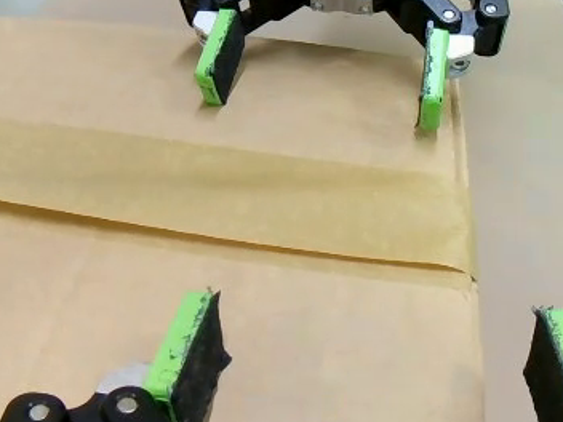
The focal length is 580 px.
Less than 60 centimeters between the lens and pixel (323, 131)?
Yes

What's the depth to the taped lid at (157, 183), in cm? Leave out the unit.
20.7

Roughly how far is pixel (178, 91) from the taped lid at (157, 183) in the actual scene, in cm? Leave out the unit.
6.1

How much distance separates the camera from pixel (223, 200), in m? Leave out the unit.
0.201

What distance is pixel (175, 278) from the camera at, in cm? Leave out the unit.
17.8

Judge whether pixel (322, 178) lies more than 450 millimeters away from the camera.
No

